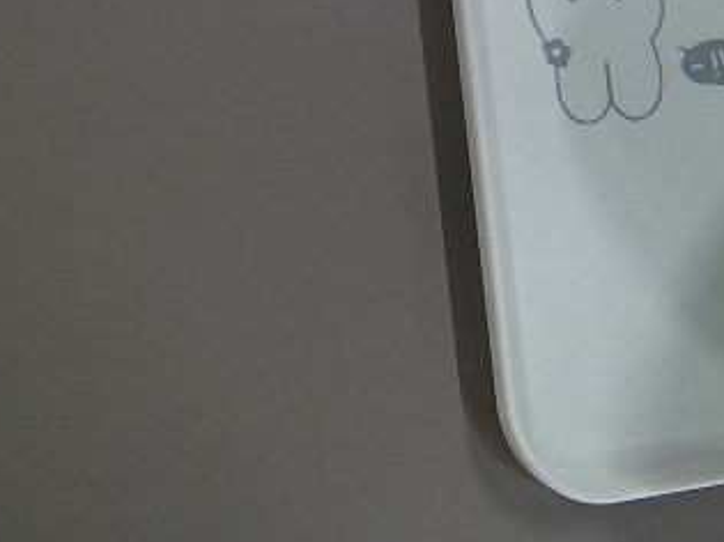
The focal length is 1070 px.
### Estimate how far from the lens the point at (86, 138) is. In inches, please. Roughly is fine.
12 inches

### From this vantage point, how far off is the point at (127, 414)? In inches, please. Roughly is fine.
12 inches

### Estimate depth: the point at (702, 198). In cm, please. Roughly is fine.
38 centimetres

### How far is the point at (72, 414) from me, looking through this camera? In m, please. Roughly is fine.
0.29 metres

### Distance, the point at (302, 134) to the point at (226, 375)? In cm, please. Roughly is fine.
8 centimetres

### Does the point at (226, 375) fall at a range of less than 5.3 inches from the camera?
no

